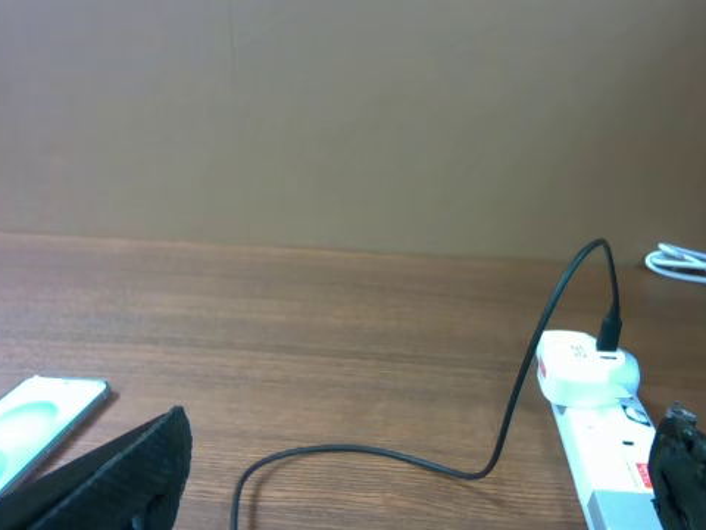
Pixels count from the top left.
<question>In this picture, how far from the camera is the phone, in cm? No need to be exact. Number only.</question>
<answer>32</answer>
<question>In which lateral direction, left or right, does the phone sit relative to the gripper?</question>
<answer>left</answer>
